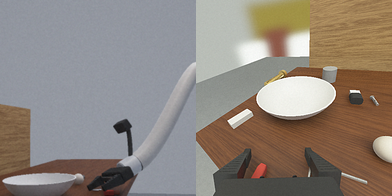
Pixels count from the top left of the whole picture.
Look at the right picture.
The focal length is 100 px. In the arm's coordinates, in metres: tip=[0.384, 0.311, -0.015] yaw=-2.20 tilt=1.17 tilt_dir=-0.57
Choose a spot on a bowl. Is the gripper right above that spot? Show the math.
Bowl: pixel (296, 97)
Spot straight below the gripper: (279, 157)
Gap right in the image: about 0.055 m
Gap up in the image: about 0.172 m
Image right, in the arm's axes = (cos(yaw), sin(yaw)) = (cos(-2.20), sin(-2.20)) = (-0.589, -0.808)
Image up, in the arm's axes = (-sin(yaw), cos(yaw)) = (0.808, -0.589)
Move = gap right * image right + gap up * image up = 0.055 * (-0.589, -0.808) + 0.172 * (0.808, -0.589) = (0.107, -0.146) m
Goal = tip + move = (0.384, 0.311) + (0.107, -0.146) = (0.491, 0.165) m
Length of the move = sqrt(0.107^2 + (-0.146)^2) = 0.181 m
Lined up (within 0.02 m)? 0.181 >= 0.02, so no
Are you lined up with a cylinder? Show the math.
Cylinder: pixel (329, 74)
Spot straight below the gripper: (279, 157)
Gap right in the image: about 0.178 m
Gap up in the image: about 0.241 m
Image right, in the arm's axes = (cos(yaw), sin(yaw)) = (cos(-2.20), sin(-2.20)) = (-0.589, -0.808)
Image up, in the arm's axes = (-sin(yaw), cos(yaw)) = (0.808, -0.589)
Move = gap right * image right + gap up * image up = 0.178 * (-0.589, -0.808) + 0.241 * (0.808, -0.589) = (0.090, -0.286) m
Goal = tip + move = (0.384, 0.311) + (0.090, -0.286) = (0.474, 0.025) m
Length of the move = sqrt(0.090^2 + (-0.286)^2) = 0.300 m
Lined up (within 0.02 m)? 0.300 >= 0.02, so no
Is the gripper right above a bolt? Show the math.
Bolt: pixel (374, 100)
Spot straight below the gripper: (279, 157)
Gap right in the image: about 0.230 m
Gap up in the image: about 0.108 m
Image right, in the arm's axes = (cos(yaw), sin(yaw)) = (cos(-2.20), sin(-2.20)) = (-0.589, -0.808)
Image up, in the arm's axes = (-sin(yaw), cos(yaw)) = (0.808, -0.589)
Move = gap right * image right + gap up * image up = 0.230 * (-0.589, -0.808) + 0.108 * (0.808, -0.589) = (-0.048, -0.249) m
Goal = tip + move = (0.384, 0.311) + (-0.048, -0.249) = (0.336, 0.062) m
Length of the move = sqrt((-0.048)^2 + (-0.249)^2) = 0.254 m
Lined up (within 0.02 m)? 0.254 >= 0.02, so no
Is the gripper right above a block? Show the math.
Block: pixel (240, 118)
Spot straight below the gripper: (279, 157)
Gap right in the image: about -0.092 m
Gap up in the image: about 0.096 m
Image right, in the arm's axes = (cos(yaw), sin(yaw)) = (cos(-2.20), sin(-2.20)) = (-0.589, -0.808)
Image up, in the arm's axes = (-sin(yaw), cos(yaw)) = (0.808, -0.589)
Move = gap right * image right + gap up * image up = -0.092 * (-0.589, -0.808) + 0.096 * (0.808, -0.589) = (0.132, 0.018) m
Goal = tip + move = (0.384, 0.311) + (0.132, 0.018) = (0.516, 0.329) m
Length of the move = sqrt(0.132^2 + 0.018^2) = 0.133 m
Lined up (within 0.02 m)? 0.133 >= 0.02, so no
